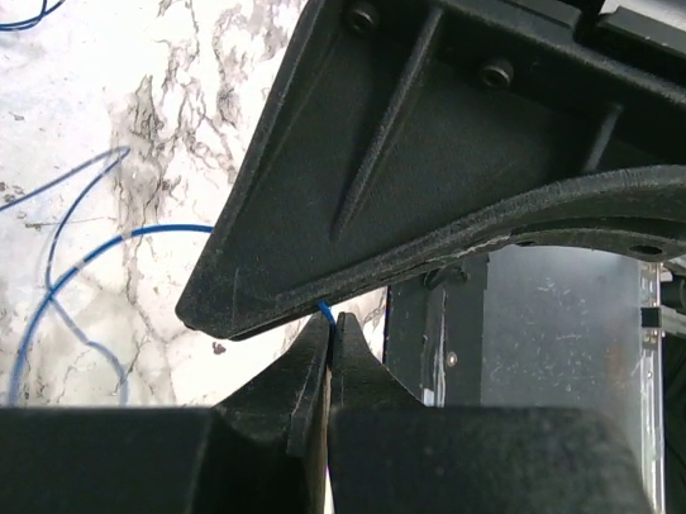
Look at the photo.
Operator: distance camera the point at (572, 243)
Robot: That's 12.6cm.
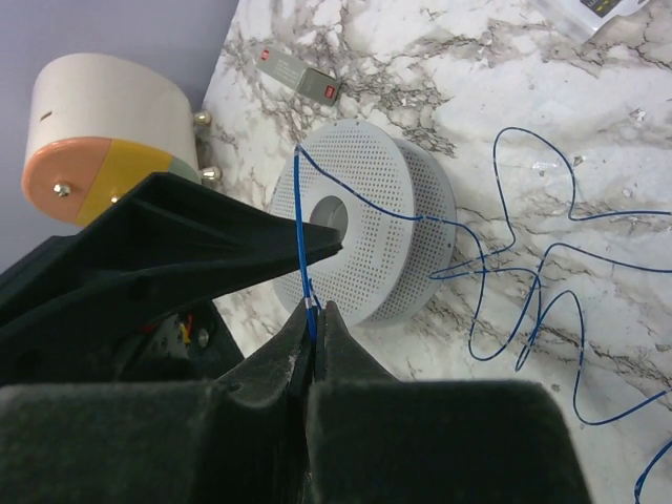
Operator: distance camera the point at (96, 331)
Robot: That's 11.1cm.
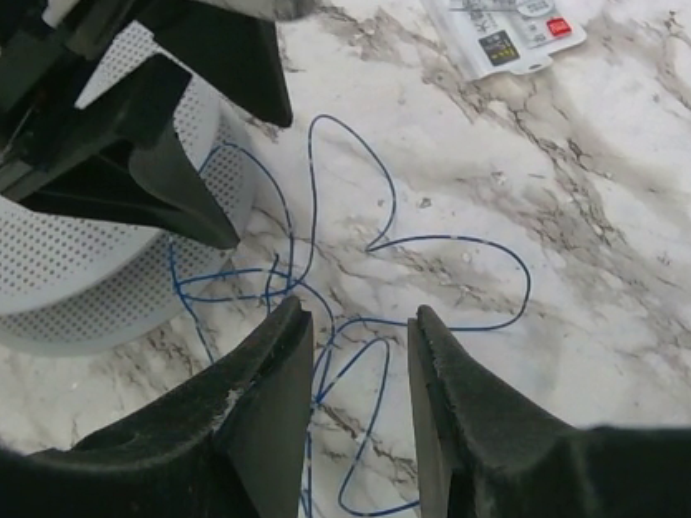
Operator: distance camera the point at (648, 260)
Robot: That's 33.0cm.
